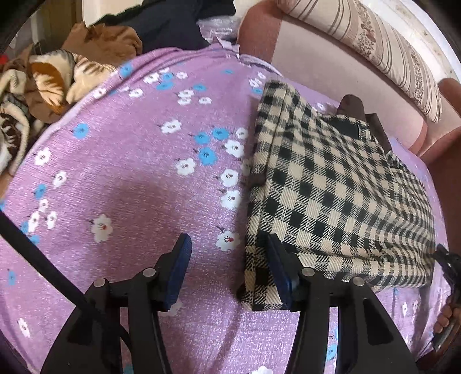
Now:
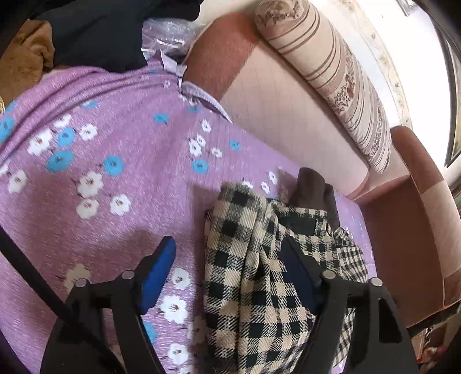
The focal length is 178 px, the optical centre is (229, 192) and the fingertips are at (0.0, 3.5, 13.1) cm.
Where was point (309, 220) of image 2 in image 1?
[351, 125]
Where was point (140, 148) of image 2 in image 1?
[216, 82]
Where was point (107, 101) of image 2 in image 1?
[190, 63]
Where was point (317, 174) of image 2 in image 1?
[354, 96]
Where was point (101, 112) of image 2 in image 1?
[188, 67]
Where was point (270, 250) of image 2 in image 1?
[309, 127]
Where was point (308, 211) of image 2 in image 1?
[348, 118]
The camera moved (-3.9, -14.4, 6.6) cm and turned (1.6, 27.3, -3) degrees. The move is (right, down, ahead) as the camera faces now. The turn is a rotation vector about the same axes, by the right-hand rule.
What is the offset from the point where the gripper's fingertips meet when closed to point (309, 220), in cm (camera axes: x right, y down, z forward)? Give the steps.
Same point in image 1: (351, 125)
Lens distortion: too large to triangulate
Estimated depth ~ 25.0 cm
Right of the camera ~ 12.2 cm
Down from the camera ~ 4.2 cm
From the fingertips = (right, down, depth) - fingertips = (12.2, 4.2, 25.0) - (0.0, 3.5, 13.1) = (12.2, 0.7, 11.9) cm
Between the fingers? no
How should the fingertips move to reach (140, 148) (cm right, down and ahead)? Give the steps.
Same point in image 1: (216, 82)
Lens distortion: too large to triangulate
Estimated depth ~ 17.2 cm
Right of the camera ~ -9.7 cm
Down from the camera ~ -4.8 cm
From the fingertips = (right, down, depth) - fingertips = (-9.7, -4.8, 17.2) - (0.0, 3.5, 13.1) = (-9.7, -8.3, 4.1) cm
Between the fingers? no
